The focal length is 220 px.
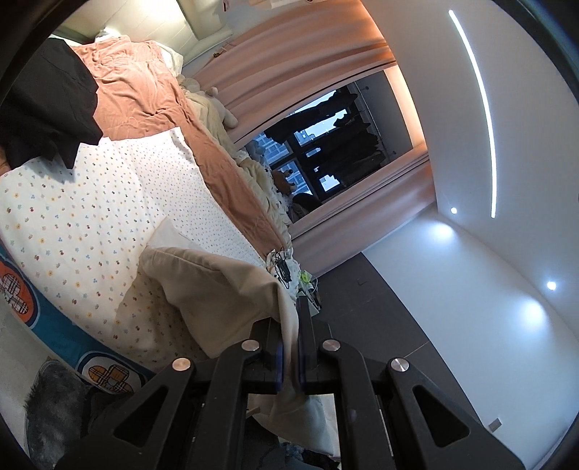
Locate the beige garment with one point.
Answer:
(217, 286)

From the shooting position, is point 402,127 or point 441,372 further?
point 402,127

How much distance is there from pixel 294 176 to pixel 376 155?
1.075 metres

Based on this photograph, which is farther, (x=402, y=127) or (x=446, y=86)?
(x=402, y=127)

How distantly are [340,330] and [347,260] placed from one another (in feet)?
2.797

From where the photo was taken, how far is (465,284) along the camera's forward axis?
1515mm

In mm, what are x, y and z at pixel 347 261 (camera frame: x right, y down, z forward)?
(681, 178, 2474)

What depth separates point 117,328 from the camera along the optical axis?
9.03 inches

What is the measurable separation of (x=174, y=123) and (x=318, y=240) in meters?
1.703

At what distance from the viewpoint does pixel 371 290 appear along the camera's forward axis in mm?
2048

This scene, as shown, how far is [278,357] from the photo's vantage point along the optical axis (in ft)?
0.245

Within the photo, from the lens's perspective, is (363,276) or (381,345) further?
(363,276)

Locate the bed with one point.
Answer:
[91,217]

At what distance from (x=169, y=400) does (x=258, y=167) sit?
154.7 centimetres

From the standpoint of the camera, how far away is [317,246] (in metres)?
2.225

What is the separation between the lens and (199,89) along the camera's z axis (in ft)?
4.344

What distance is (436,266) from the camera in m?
1.806

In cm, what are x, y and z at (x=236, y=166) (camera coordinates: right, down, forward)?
(-27.2, -42.2, 111.9)

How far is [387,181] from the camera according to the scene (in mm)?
2037
